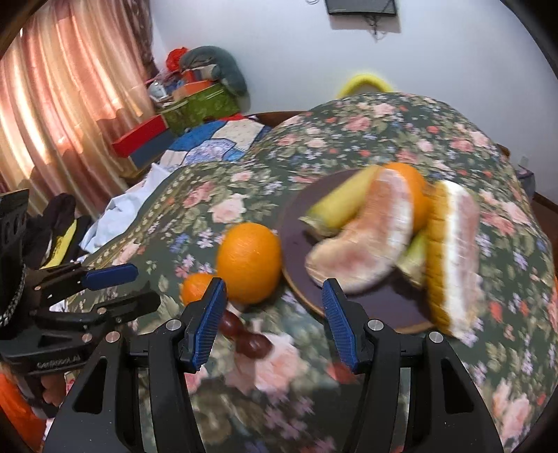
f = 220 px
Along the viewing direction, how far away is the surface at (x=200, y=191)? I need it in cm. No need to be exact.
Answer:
29 centimeters.
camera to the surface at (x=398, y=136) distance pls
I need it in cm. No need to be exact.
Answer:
36 centimeters.
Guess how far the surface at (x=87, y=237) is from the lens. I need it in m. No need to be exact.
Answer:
0.59 meters.
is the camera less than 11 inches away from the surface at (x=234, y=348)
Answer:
Yes.
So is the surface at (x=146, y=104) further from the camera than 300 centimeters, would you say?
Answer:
No.
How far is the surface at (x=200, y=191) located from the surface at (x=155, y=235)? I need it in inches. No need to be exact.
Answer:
4 inches.
